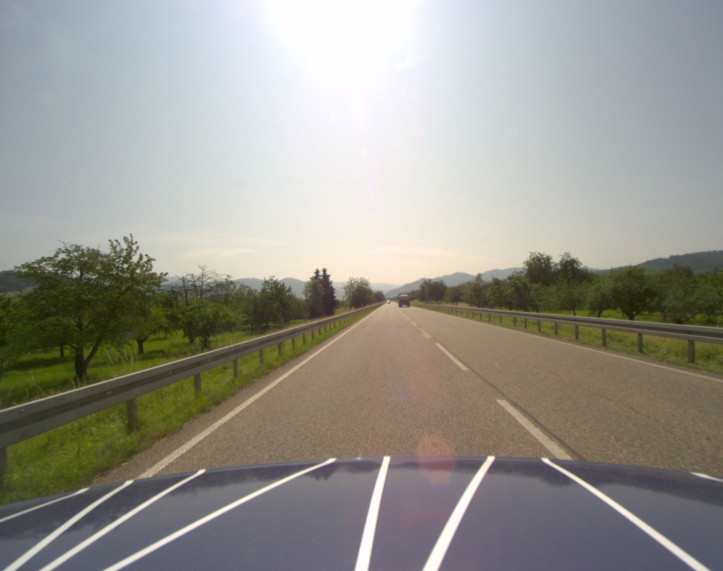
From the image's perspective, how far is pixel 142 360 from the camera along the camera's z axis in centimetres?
3080

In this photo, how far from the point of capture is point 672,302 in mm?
23700

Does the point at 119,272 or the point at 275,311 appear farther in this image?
the point at 275,311

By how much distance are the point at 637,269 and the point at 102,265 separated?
47130 mm

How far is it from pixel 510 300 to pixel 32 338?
35305 millimetres

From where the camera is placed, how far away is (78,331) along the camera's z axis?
2122cm

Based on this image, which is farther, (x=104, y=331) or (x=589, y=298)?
(x=589, y=298)

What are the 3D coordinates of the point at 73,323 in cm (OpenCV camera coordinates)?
(-2151, 301, 2518)

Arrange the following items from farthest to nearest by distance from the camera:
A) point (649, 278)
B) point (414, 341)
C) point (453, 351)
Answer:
point (649, 278), point (414, 341), point (453, 351)

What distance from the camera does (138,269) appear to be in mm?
24400

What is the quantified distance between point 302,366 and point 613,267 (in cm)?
3821

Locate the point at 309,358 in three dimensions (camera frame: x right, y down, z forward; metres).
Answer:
(-1.52, 2.25, 9.41)

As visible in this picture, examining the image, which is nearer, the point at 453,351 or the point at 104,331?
the point at 453,351

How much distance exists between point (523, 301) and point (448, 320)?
9.52 metres

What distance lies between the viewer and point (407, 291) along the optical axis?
2972 inches

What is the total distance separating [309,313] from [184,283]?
3247 centimetres

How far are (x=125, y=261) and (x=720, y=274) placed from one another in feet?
207

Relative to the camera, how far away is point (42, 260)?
2344 cm

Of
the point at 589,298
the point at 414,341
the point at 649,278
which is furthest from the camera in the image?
the point at 589,298

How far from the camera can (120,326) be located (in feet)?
72.5

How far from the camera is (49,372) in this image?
28352mm

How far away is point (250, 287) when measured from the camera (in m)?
60.4

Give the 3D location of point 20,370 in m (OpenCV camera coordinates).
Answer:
(-30.13, 7.71, 29.85)
